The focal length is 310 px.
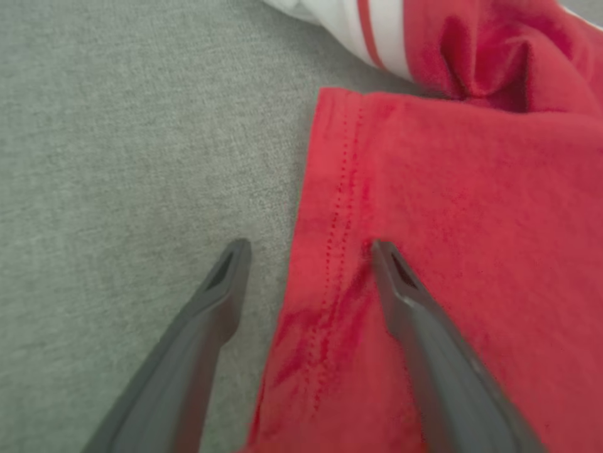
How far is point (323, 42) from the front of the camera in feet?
0.429

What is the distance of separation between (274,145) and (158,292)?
62 millimetres

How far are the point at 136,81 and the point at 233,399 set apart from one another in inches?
4.23

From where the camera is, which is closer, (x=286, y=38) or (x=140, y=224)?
(x=140, y=224)

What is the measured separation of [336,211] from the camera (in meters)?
0.099

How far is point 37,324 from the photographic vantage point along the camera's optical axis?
77 mm

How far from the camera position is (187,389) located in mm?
60

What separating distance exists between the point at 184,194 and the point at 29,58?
0.073 meters

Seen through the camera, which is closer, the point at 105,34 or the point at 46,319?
the point at 46,319

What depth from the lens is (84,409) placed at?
0.074 metres

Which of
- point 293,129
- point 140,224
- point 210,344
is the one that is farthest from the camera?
point 293,129

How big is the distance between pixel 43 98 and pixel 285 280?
98 millimetres

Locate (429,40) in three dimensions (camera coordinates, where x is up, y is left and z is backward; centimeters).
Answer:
(5.8, -4.0, -9.5)

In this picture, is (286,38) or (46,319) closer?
(46,319)

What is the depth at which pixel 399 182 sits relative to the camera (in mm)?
101

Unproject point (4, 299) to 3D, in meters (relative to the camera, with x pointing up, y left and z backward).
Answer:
(-0.019, 0.079, -0.077)

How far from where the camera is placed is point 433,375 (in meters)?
0.062

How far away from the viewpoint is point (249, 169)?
10.4 centimetres

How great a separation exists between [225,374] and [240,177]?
0.061 m

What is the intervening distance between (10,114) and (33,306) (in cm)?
6.2

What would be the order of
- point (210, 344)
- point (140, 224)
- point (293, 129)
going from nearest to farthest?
point (210, 344) < point (140, 224) < point (293, 129)

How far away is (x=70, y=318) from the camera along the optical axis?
79 mm

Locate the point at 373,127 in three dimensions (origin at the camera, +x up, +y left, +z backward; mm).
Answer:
(34, -25, -105)
